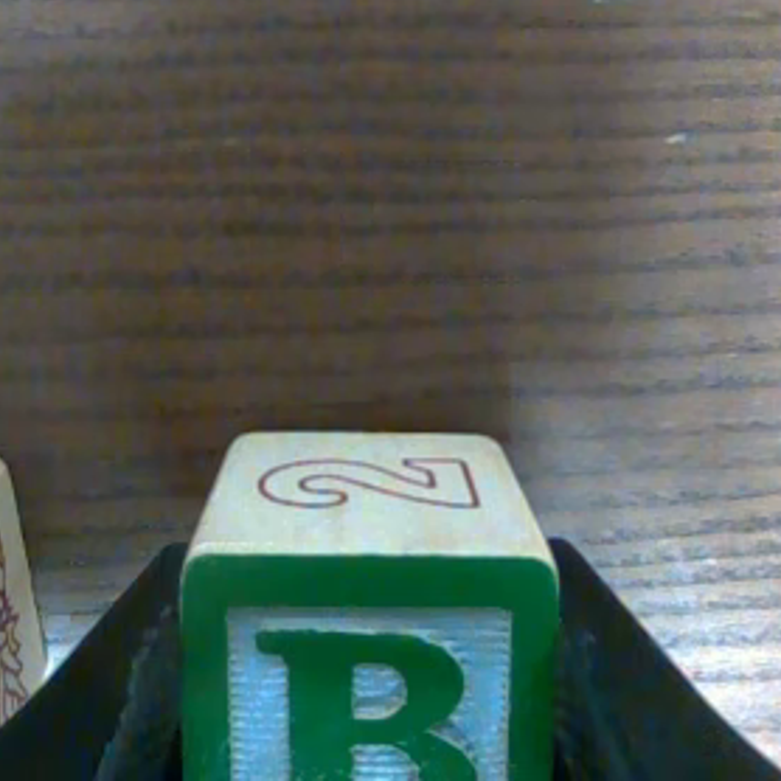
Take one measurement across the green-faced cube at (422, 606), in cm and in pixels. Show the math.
Actual size ≈ 2.9 cm
Endpoints: (184, 606), (557, 606)
Size in pixels = 557 − 184 = 373 px
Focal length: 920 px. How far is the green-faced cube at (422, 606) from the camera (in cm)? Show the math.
Distance from the camera = focal length × actual size ÷ size in pixels = 920 × 2.9 ÷ 373 = 7.2 cm
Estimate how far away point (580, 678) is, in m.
0.067
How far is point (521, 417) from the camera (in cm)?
10.7
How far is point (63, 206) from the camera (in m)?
0.098
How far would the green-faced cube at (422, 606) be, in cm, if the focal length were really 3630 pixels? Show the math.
Distance from the camera = focal length × actual size ÷ size in pixels = 3630 × 2.9 ÷ 373 = 28.2 cm
